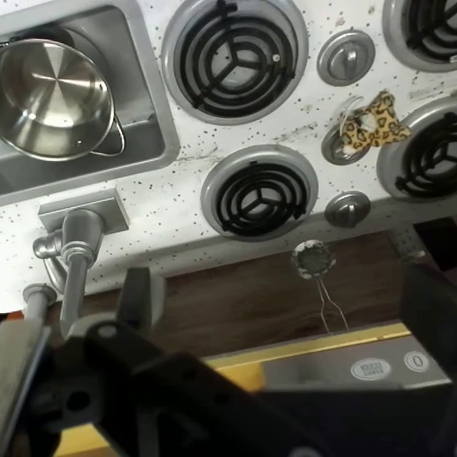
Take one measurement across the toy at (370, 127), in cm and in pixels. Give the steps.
True size: about 4.7 cm
Edges: (360, 107), (379, 146)
Size in pixels = sqrt((379 - 360)^2 + (146 - 107)^2) = 43 px
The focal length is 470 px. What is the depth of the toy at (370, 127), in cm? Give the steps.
Distance from the camera = focal length * true size / size in pixels = 470 * 4.7 / 43 = 51.4 cm
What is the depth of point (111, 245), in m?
0.58
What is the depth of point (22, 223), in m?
0.55
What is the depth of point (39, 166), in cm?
51.4
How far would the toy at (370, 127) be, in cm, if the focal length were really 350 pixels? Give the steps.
Distance from the camera = focal length * true size / size in pixels = 350 * 4.7 / 43 = 38.3 cm
